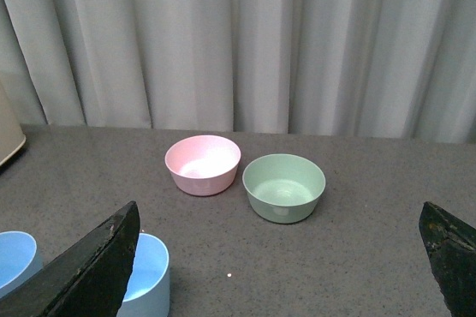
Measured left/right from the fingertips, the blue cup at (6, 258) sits 261 mm left.
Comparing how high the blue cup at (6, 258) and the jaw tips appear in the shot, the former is lower.
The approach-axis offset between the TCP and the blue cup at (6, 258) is 167 mm.
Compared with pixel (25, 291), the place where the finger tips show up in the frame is higher.
